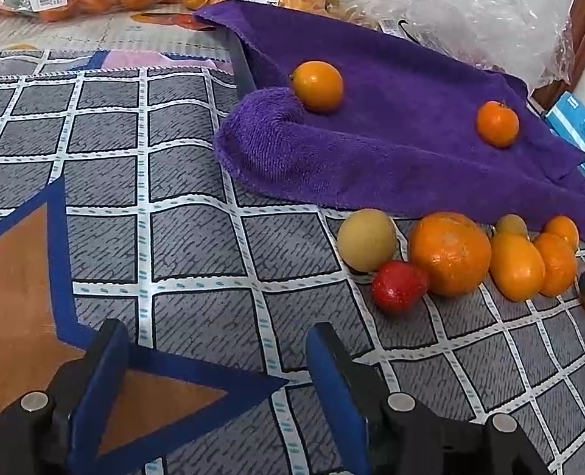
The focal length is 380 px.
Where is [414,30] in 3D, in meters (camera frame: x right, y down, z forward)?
(0.151, -0.231, 0.368)

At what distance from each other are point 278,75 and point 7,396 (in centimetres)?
21.3

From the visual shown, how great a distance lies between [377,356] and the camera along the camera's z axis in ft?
0.43

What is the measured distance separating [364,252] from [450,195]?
0.08 meters

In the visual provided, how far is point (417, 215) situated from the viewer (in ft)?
0.64

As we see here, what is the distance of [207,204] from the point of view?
152mm

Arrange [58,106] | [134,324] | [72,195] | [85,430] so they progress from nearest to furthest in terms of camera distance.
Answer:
[85,430]
[134,324]
[72,195]
[58,106]

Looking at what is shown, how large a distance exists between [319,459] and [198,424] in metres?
0.04

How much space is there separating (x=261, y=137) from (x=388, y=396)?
112mm

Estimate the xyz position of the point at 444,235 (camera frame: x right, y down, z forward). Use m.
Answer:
(0.068, -0.001, 0.156)

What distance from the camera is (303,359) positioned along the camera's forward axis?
12.5cm

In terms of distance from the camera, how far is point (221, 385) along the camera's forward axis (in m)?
0.11

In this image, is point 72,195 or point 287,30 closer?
point 72,195

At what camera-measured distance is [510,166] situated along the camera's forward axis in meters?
0.29

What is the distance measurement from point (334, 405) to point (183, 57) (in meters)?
0.25

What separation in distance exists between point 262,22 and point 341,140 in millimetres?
183

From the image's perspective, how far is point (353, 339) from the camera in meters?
0.14

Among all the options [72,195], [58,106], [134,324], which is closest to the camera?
[134,324]

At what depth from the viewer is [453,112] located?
31.4 cm

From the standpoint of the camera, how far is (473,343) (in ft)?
0.51

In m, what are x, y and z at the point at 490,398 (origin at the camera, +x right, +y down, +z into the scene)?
(0.089, 0.068, 0.136)

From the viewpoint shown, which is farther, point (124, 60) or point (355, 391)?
point (124, 60)

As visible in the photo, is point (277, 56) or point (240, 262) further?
point (277, 56)
